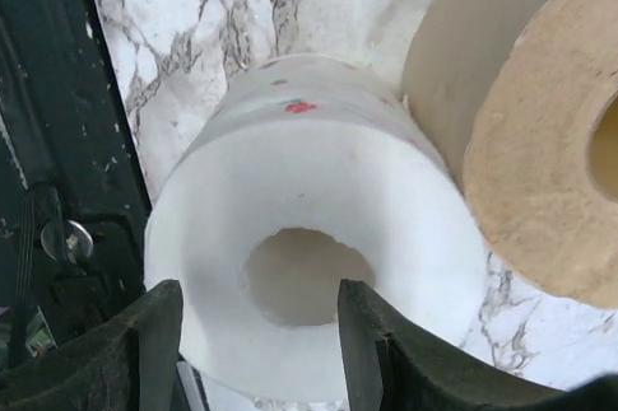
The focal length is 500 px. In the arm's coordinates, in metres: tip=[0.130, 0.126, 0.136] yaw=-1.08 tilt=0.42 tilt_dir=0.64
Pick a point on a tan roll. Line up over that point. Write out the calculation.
Tan roll: at (548, 76)
Spot straight below the gripper: (263, 261)
Error right in the picture ≈ 0.078 m
Error up in the picture ≈ 0.059 m
Picture right, in the arm's axes = (cos(yaw), sin(yaw)) = (cos(-1.08), sin(-1.08)) = (0.471, -0.882)
Picture up, in the arm's axes = (-sin(yaw), cos(yaw)) = (0.882, 0.471)
Move = error right × picture right + error up × picture up = 0.078 × (0.471, -0.882) + 0.059 × (0.882, 0.471) = (0.089, -0.041) m
New position = tip + move = (0.130, 0.126) + (0.089, -0.041) = (0.219, 0.085) m
Length of the move = √(0.089² + (-0.041)²) = 0.098 m
Already lined up (within 0.02 m)? 0.098 ≥ 0.02, so no
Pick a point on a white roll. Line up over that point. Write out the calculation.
White roll: at (310, 185)
Spot straight below the gripper: (263, 261)
Error right in the picture ≈ 0.015 m
Error up in the picture ≈ 0.030 m
Picture right, in the arm's axes = (cos(yaw), sin(yaw)) = (cos(-1.08), sin(-1.08)) = (0.471, -0.882)
Picture up, in the arm's axes = (-sin(yaw), cos(yaw)) = (0.882, 0.471)
Move = error right × picture right + error up × picture up = 0.015 × (0.471, -0.882) + 0.030 × (0.882, 0.471) = (0.034, 0.001) m
New position = tip + move = (0.130, 0.126) + (0.034, 0.001) = (0.164, 0.127) m
Length of the move = √(0.034² + 0.001²) = 0.034 m
Already lined up (within 0.02 m)? 0.034 ≥ 0.02, so no
